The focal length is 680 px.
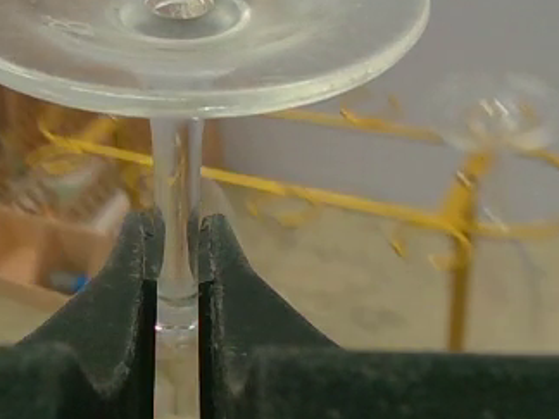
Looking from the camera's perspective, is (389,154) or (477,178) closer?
(477,178)

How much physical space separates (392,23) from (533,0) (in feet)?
1.984

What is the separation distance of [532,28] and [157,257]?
2.124ft

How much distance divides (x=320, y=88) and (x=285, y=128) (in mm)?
774

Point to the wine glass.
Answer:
[178, 0]

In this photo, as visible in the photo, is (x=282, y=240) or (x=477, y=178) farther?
(x=282, y=240)

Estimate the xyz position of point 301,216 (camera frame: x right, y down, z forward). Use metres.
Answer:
(0.025, 0.007, 0.864)

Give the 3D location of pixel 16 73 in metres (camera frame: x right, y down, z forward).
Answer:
(-0.042, -0.022, 0.103)

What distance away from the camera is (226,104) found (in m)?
0.107

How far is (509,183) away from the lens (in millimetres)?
794

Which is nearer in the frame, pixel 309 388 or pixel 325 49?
pixel 309 388

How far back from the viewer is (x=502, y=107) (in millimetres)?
389

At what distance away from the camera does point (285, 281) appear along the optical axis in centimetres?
78.0

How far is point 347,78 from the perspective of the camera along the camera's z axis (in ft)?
0.372

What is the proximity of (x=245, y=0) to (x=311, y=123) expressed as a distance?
736 millimetres

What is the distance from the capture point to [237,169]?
96.1 centimetres

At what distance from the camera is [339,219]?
0.852 m

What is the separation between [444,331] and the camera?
27.77 inches
